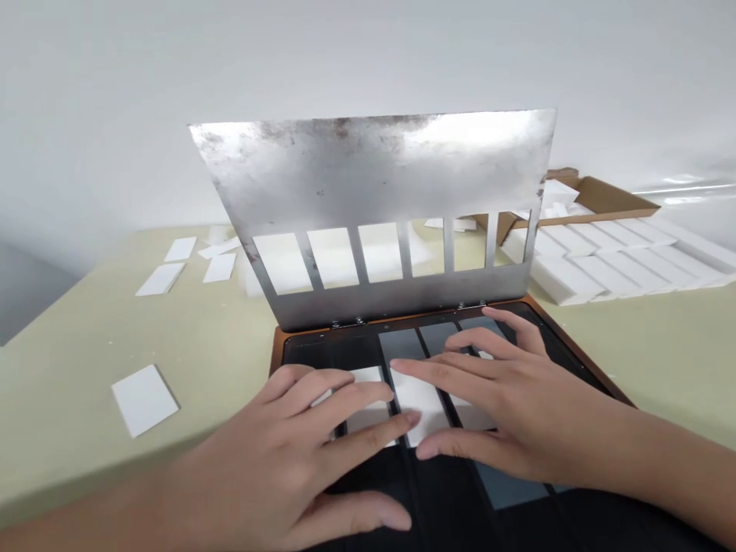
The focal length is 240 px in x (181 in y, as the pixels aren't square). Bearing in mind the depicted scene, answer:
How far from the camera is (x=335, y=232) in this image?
0.221 meters

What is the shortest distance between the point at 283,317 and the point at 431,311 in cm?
16.2

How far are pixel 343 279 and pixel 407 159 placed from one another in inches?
6.00

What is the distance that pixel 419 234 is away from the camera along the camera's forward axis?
0.230 meters

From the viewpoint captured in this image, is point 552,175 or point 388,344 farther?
point 552,175

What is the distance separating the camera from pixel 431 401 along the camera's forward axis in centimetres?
20.8

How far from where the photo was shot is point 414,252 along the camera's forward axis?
237 millimetres

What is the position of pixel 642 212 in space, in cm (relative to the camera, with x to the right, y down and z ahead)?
(42.8, -13.1, 34.0)

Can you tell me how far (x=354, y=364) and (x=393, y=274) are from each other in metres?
0.125

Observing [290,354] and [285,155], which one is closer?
[285,155]

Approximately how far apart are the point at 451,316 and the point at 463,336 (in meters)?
0.079

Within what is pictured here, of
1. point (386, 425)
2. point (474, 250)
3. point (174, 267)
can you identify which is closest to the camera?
point (386, 425)

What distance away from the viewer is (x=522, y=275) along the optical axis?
26.4cm

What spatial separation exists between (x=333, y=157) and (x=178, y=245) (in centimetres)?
39.8

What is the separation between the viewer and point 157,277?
391mm

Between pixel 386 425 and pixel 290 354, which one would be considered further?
pixel 290 354

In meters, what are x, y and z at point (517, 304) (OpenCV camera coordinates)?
(0.183, 0.047, 0.281)

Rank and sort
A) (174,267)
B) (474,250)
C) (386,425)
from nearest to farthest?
(386,425) < (474,250) < (174,267)

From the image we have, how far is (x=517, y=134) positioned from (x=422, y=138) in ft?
0.279

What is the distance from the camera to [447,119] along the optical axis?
18.5cm

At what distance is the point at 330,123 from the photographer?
18.1 centimetres

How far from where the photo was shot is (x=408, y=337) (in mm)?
259

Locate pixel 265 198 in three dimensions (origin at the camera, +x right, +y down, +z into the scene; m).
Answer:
(-0.081, -0.082, 0.202)
